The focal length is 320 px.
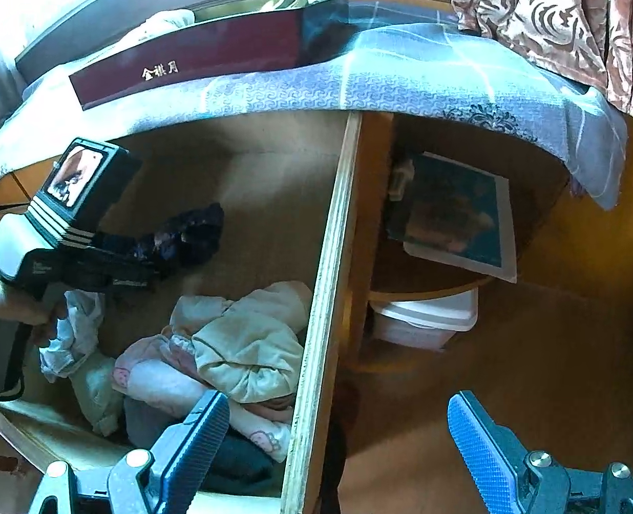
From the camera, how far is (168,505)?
5.4 centimetres

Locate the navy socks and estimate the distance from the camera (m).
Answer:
(191, 234), 0.308 m

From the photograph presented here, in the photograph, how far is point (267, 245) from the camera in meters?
0.334

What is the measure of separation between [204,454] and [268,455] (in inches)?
5.73

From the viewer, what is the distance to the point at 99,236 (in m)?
0.246

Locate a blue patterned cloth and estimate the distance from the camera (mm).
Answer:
[417,85], 193 mm

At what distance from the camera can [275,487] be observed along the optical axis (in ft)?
0.614

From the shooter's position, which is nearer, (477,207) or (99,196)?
(99,196)

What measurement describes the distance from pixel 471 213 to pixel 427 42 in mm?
362

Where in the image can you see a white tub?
[421, 321]

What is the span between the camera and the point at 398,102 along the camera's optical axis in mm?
193

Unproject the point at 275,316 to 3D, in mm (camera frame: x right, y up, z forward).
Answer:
(-33, -47, 249)

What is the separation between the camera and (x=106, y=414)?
22.4cm

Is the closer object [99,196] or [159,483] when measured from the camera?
[159,483]

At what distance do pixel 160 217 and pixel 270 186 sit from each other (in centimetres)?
14.4

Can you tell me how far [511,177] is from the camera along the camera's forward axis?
63.7 centimetres

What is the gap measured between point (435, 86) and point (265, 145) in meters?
0.256

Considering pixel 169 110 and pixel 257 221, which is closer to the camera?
pixel 169 110

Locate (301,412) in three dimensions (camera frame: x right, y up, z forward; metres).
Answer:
(-0.008, -0.073, 0.137)

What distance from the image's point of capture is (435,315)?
0.525 meters

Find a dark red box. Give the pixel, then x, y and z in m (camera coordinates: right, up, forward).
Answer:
(186,60), at (-0.113, 0.173, 0.218)
